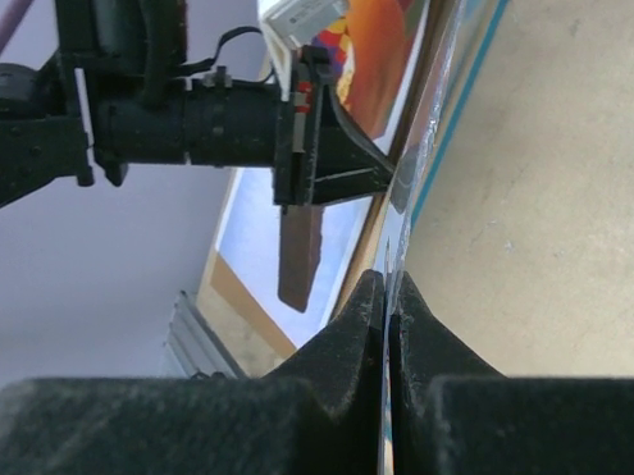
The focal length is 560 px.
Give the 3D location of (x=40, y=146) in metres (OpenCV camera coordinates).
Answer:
(-0.151, -0.050, 0.327)

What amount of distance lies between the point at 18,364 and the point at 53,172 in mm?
512

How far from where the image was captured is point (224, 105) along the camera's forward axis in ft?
1.141

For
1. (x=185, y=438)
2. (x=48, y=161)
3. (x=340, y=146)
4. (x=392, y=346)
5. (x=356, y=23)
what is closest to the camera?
(x=185, y=438)

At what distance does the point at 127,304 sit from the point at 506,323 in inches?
23.37

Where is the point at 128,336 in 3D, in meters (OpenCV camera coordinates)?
(-0.254, 0.135, 0.805)

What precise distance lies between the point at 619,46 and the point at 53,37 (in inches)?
23.75

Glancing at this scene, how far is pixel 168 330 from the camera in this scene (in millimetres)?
825

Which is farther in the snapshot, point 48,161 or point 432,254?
point 432,254

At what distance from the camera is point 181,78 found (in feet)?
1.137

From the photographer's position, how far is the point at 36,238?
28.31 inches

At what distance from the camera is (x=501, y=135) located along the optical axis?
0.350 meters

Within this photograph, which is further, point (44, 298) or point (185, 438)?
point (44, 298)

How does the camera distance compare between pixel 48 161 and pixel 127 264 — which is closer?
pixel 48 161

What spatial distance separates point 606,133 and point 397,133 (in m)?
0.184

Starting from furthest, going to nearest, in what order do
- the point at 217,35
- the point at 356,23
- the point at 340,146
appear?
the point at 217,35 → the point at 356,23 → the point at 340,146

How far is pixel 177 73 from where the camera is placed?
34.2 cm

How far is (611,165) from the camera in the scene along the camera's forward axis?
0.910 ft

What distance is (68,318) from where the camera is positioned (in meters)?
0.763

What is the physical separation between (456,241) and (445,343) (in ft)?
0.942

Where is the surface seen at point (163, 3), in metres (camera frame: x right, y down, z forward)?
(-0.081, -0.126, 0.308)

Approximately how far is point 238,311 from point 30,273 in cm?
27.6

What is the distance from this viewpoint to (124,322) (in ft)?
2.611
